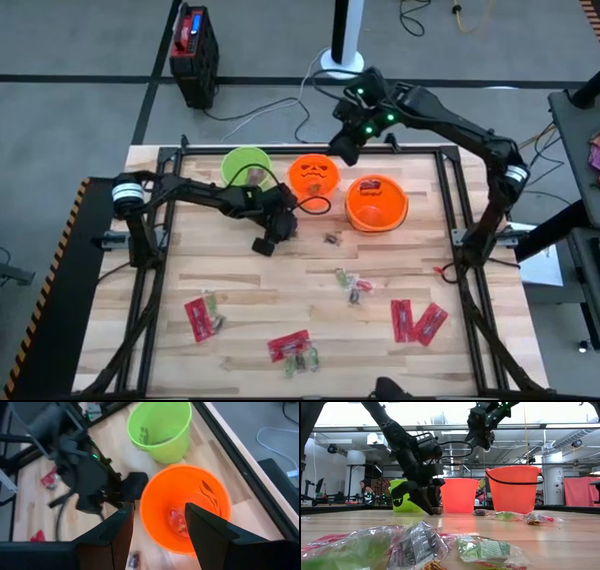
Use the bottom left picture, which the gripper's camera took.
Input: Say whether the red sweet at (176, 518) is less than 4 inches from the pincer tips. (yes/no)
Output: No.
